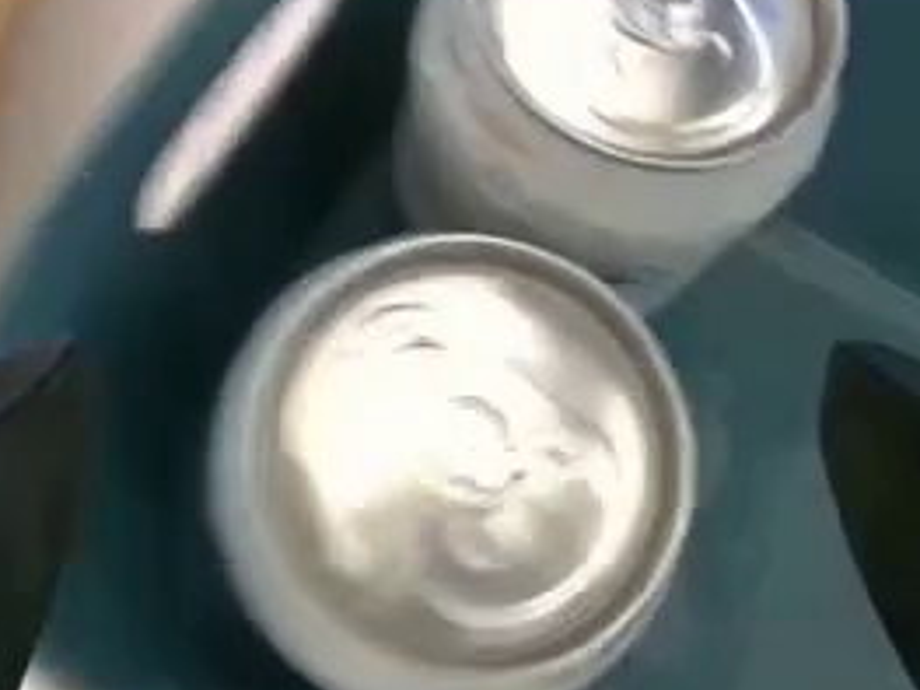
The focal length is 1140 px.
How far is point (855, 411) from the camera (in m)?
0.097
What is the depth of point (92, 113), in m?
0.290
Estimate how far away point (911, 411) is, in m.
0.088
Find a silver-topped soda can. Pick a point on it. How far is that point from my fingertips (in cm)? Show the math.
Where the fingertips would meet: pixel (423, 395), depth ~ 11.0 cm
Silver-topped soda can: pixel (453, 464), depth ~ 13.5 cm
Ahead = object depth - fingertip depth = 13.5 - 11.0 = 2.5 cm
Right of the fingertips ~ 0.6 cm
Down from the fingertips ~ 1.3 cm
Distance = sqrt(ahead**2 + right**2 + down**2) = sqrt(2.5**2 + 0.6**2 + 1.3**2) = 2.9 cm
